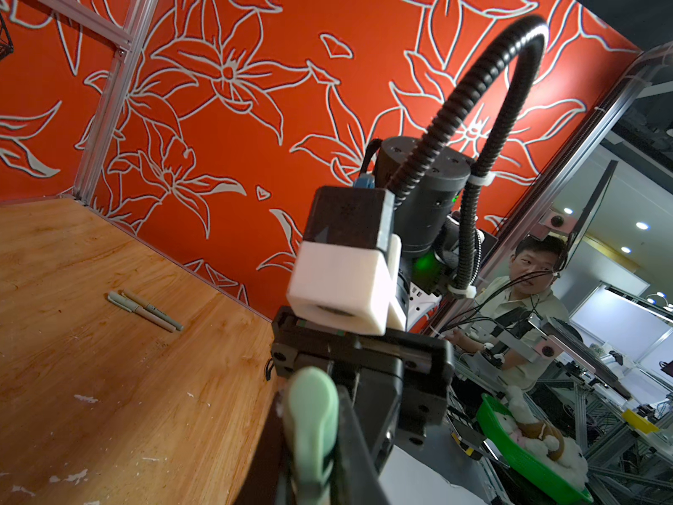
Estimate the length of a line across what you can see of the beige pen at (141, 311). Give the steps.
Physical size ≈ 13.4 cm
Edges: (108, 294), (174, 328)
Size in pixels = √((174 − 108)² + (328 − 294)²) = 74 px
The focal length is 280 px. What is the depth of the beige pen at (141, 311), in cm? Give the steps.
Distance = focal length × physical size / size in pixels = 280 × 13.4 / 74 = 50.7 cm
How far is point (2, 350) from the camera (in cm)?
37.4
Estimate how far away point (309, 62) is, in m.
0.669
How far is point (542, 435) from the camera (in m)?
1.076
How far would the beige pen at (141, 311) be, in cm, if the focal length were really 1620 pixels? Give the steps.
Distance = focal length × physical size / size in pixels = 1620 × 13.4 / 74 = 293.4 cm
